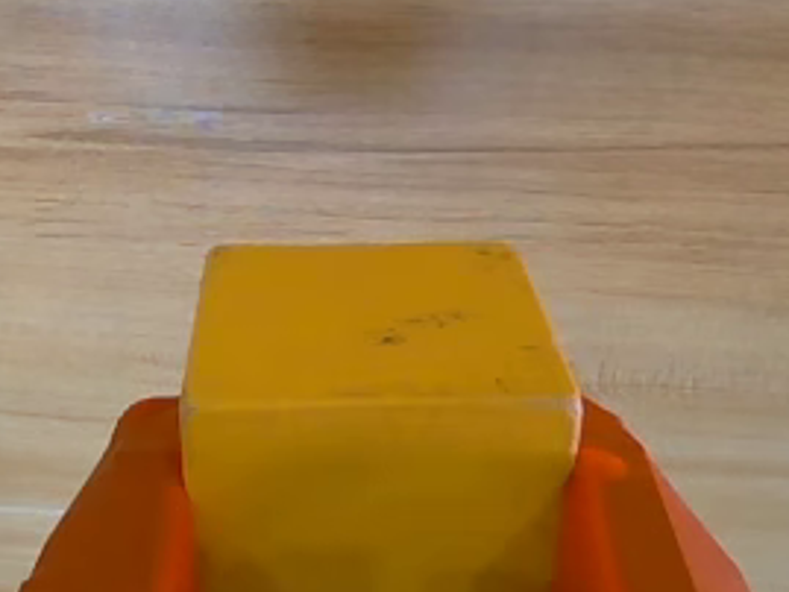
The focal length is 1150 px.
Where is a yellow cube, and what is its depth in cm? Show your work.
Pixel: (379, 402)
Opposite edges: (186, 467), (570, 467)
Size in the image = 570 - 186 = 384 px
Actual size ≈ 4.0 cm
Depth = focal length · actual size / size in the image = 1150 · 4.0 / 384 = 12.0 cm
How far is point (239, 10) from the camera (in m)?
0.202
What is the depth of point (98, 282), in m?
0.235
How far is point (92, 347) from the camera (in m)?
0.245
